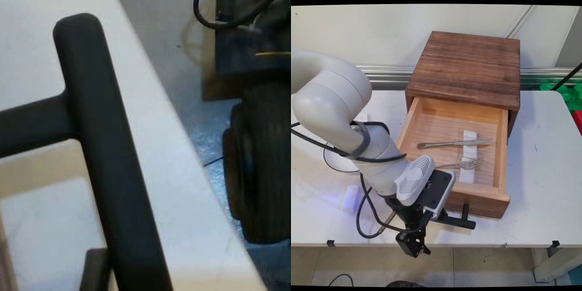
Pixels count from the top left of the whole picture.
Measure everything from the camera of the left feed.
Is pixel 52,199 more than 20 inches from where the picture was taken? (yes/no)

No.

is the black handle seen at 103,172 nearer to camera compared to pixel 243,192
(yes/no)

Yes.

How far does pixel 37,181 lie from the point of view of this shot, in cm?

Around 25.8 centimetres.

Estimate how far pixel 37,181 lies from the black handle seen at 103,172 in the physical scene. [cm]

Around 8.8 centimetres.

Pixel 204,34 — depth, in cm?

Around 86.3 centimetres.

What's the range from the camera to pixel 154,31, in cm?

Around 87.4 centimetres.

